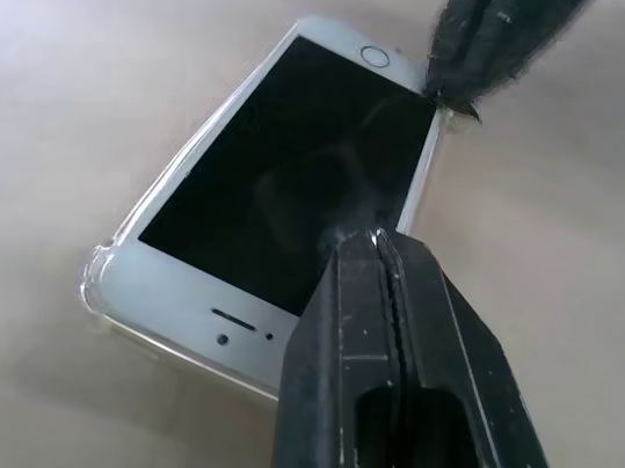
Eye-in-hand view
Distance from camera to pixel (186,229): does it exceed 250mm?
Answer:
Nope.
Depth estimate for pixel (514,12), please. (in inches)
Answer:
4.5in.
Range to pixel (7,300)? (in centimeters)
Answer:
9.6cm.
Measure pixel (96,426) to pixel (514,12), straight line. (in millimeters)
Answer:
135mm.
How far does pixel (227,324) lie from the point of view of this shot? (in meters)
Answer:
0.092m.
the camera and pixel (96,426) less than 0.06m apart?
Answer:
Nope.
